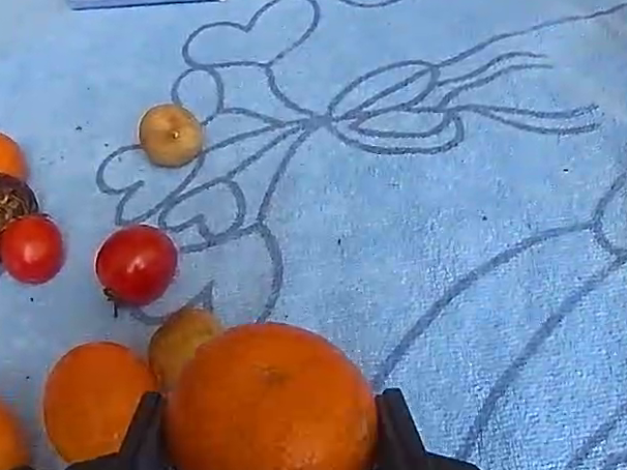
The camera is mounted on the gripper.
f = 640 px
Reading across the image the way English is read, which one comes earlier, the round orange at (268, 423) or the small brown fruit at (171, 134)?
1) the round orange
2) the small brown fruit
2) the small brown fruit
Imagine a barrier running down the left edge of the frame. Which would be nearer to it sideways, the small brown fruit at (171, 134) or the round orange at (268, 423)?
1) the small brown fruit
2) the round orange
1) the small brown fruit
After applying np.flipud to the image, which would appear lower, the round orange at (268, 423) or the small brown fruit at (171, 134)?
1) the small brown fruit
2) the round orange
1) the small brown fruit
